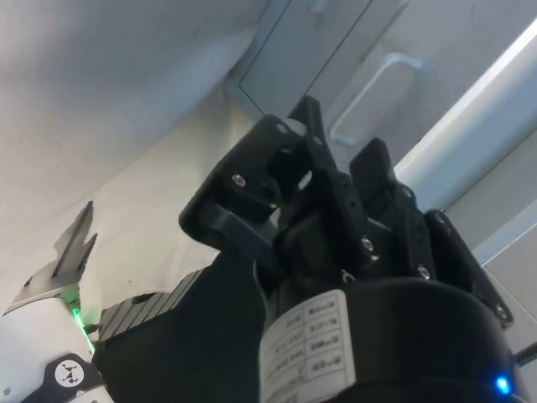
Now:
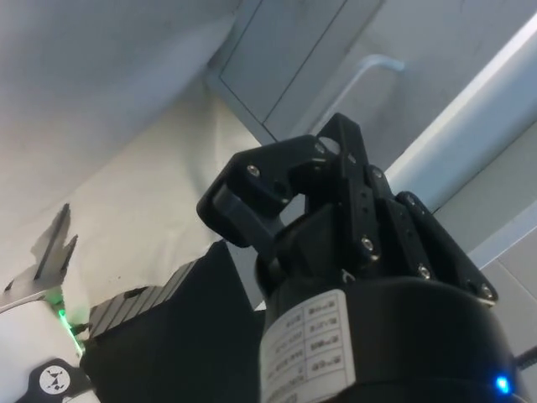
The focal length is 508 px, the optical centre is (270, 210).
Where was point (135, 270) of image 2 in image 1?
[145, 275]
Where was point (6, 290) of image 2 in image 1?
[25, 285]
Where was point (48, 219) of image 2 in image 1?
[72, 215]
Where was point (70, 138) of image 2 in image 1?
[100, 137]
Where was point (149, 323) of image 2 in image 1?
[154, 331]
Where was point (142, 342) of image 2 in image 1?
[146, 350]
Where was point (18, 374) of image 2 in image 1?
[34, 367]
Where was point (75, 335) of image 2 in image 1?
[88, 334]
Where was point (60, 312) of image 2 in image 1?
[74, 311]
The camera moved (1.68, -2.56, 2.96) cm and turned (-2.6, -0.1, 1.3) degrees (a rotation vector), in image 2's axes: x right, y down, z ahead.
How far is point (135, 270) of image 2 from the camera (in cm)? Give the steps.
Same point in image 1: (145, 275)
Lens distortion: small
Without the rotation = (145, 275) rotated by (2.6, 0.1, -1.3) degrees = (148, 254)
Disparity in y = 254 − 270 = -16 px
Pixels from centre = 254 − 210 = 44 px
Depth = (focal length × move down − pixels from centre × move ahead) / disparity = (508 × (-2.56) − 44 × 2.96) / (-16) = (-1300.48 − 130.24) / (-16) = -1430.72 / (-16) = 89.4 cm
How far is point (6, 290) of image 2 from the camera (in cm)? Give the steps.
Same point in image 1: (25, 285)
Lens distortion: small
Without the rotation = (25, 285) rotated by (2.6, 0.1, -1.3) degrees = (29, 267)
Disparity in x = 29 − 6 = 23 px
Pixels from centre = 29 − 270 = -241 px
Depth = (focal length × move right − pixels from centre × move ahead) / disparity = (508 × 1.68 − (-241) × 2.96) / 23 = (853.44 − (-713.36)) / 23 = 1566.8 / 23 = 68.1 cm
